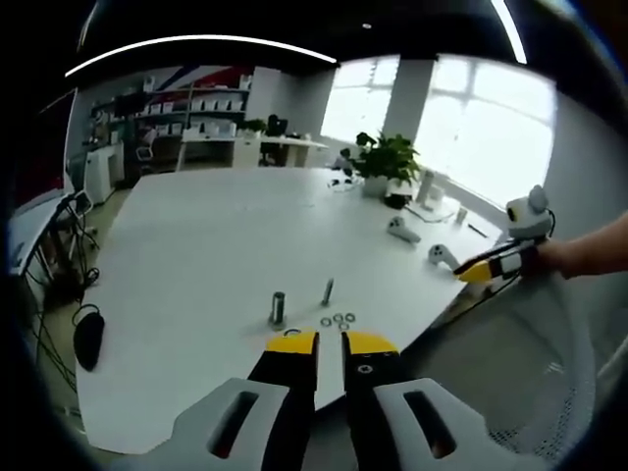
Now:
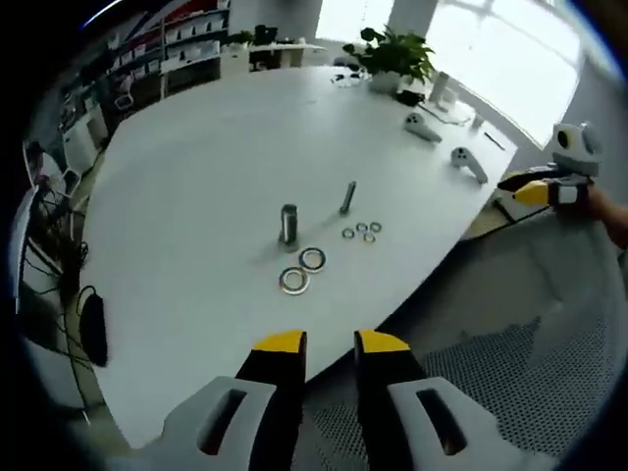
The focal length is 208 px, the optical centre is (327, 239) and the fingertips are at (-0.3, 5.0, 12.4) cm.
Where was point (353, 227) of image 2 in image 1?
[331, 317]
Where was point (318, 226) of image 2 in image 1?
[302, 312]
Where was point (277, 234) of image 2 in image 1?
[267, 314]
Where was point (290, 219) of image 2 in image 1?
[279, 303]
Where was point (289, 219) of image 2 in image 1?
[278, 303]
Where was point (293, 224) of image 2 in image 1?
[281, 308]
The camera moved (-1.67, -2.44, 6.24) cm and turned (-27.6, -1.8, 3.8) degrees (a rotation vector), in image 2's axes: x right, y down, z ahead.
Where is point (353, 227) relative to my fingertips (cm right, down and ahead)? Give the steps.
In image 1: (331, 317)
Lens distortion: too large to triangulate
Depth ≈ 30.8 cm
Right of the camera = (x - centre x) · depth / focal length = (353 - 327) · 30.8 / 208 = 3.9 cm
Down from the camera = (y - centre y) · depth / focal length = (227 - 239) · 30.8 / 208 = -1.8 cm
Offset = (right, down, depth) - fingertips = (3.9, -1.8, 30.8) - (-0.3, 5.0, 12.4) = (4.2, -6.8, 18.4) cm
Between the fingers? no
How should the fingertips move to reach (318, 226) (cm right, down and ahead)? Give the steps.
In image 1: (302, 312)
Lens distortion: too large to triangulate
Depth ≈ 30.0 cm
Right of the camera = (x - centre x) · depth / focal length = (318 - 327) · 30.0 / 208 = -1.3 cm
Down from the camera = (y - centre y) · depth / focal length = (226 - 239) · 30.0 / 208 = -1.9 cm
Offset = (right, down, depth) - fingertips = (-1.3, -1.9, 30.0) - (-0.3, 5.0, 12.4) = (-1.0, -6.9, 17.6) cm
Between the fingers? no
